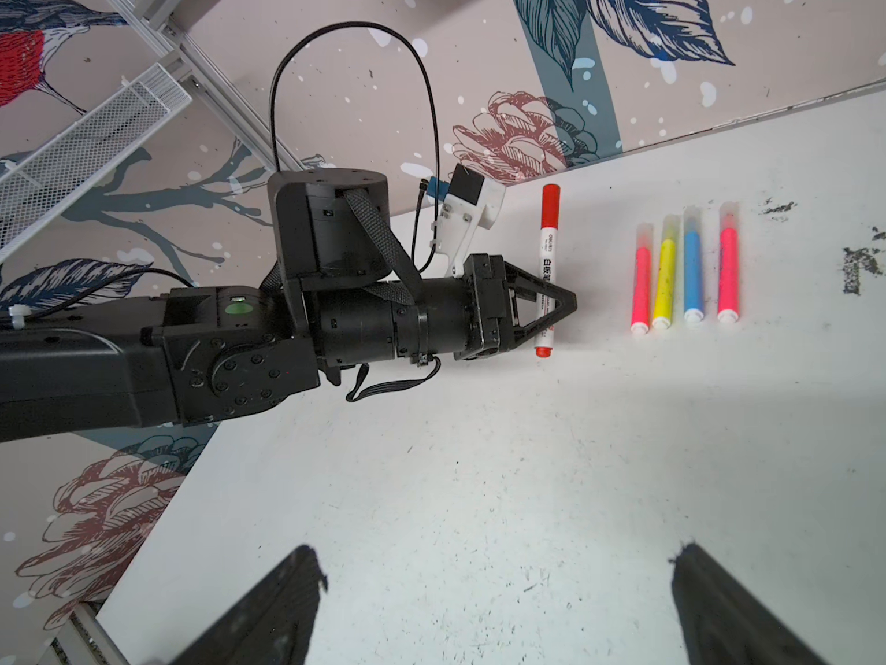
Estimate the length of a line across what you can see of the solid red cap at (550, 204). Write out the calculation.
True size ≈ 3.7 cm
Opposite edges: (550, 227), (551, 184)
Size in the image = √((551 - 550)² + (227 - 184)²) = 43 px
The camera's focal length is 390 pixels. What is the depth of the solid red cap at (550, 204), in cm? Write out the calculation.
Depth = focal length × true size / size in the image = 390 × 3.7 / 43 = 33.6 cm
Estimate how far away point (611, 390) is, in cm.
35.2
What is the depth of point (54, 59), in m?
0.544
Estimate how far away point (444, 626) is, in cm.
31.0
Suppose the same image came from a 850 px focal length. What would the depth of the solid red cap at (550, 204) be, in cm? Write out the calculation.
Depth = focal length × true size / size in the image = 850 × 3.7 / 43 = 73.1 cm
